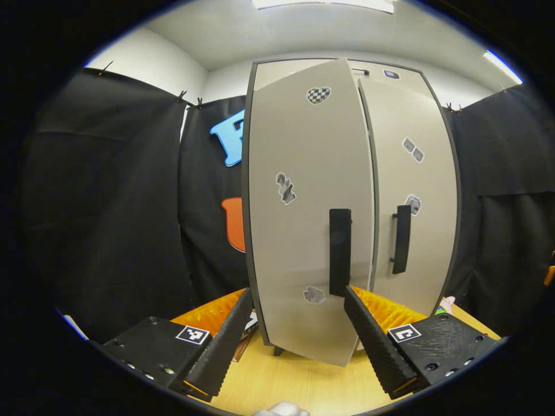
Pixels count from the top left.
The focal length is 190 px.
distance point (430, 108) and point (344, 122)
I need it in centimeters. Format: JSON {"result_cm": 27.5}
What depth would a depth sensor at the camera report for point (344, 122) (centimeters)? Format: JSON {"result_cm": 24.6}
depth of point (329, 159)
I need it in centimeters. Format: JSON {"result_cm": 27.0}
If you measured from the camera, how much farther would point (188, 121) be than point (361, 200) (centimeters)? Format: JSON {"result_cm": 68.6}
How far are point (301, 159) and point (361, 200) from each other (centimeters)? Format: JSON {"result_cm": 12.7}
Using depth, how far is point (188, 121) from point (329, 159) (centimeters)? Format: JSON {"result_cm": 105.5}
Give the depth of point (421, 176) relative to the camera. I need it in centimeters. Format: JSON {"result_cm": 25.0}
